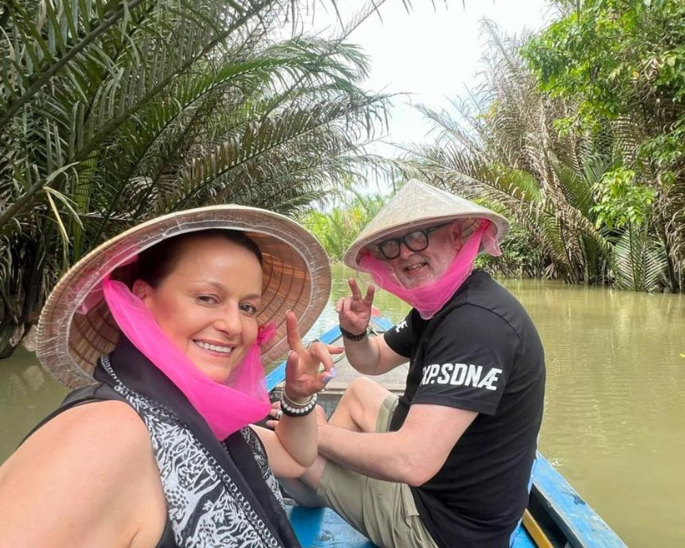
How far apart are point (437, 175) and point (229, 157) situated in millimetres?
7565

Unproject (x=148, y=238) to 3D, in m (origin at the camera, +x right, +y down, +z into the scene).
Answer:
(-0.33, -0.06, 0.99)

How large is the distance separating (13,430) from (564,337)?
6.37 meters

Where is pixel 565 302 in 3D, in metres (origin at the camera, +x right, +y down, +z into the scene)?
(4.43, 0.56, 11.52)

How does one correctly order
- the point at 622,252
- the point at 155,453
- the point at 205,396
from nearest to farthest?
the point at 155,453, the point at 205,396, the point at 622,252

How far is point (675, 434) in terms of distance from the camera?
4023 mm

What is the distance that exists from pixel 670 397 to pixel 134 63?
4.75m

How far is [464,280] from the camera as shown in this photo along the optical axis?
1.58 metres

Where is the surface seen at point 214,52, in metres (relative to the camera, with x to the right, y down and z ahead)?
(-1.05, -1.81, 4.75)

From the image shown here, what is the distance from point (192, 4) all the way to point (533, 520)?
331 centimetres

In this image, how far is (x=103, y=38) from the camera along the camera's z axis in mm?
3322

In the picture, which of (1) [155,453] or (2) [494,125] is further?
(2) [494,125]

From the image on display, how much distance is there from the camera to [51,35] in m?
2.58

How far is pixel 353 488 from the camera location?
1.80 metres

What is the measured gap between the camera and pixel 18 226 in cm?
355

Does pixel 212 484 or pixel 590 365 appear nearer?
pixel 212 484

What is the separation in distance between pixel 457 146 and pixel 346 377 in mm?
10136

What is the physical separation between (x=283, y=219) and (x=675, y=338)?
25.0ft

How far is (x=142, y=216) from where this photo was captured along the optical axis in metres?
5.67

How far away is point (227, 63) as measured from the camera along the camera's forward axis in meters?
4.82

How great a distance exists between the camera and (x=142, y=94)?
12.1 ft

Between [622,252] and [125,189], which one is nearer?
[125,189]

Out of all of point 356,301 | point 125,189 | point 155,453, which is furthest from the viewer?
point 125,189
